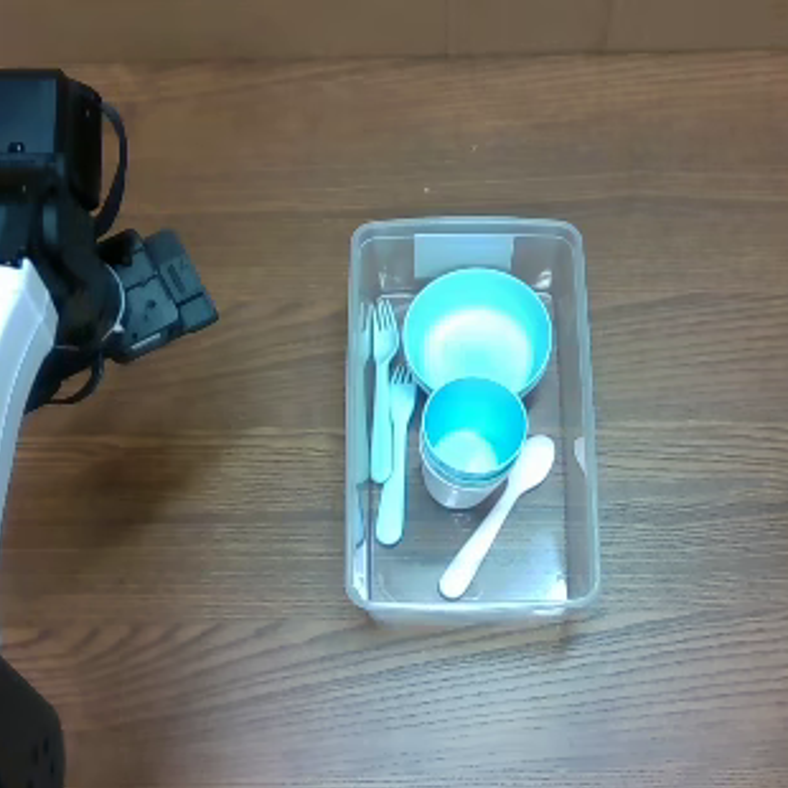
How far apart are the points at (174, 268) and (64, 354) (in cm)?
8.7
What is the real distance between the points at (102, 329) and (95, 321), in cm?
1.7
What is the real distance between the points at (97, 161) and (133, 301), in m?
0.100
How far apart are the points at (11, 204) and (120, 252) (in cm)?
18.9
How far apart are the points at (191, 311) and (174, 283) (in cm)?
2.1
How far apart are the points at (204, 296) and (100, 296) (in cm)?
9.8
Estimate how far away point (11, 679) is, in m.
0.453
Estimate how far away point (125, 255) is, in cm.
70.9
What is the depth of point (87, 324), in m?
0.658
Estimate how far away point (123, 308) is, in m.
0.688
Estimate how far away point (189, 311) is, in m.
0.727
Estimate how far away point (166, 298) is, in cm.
70.7
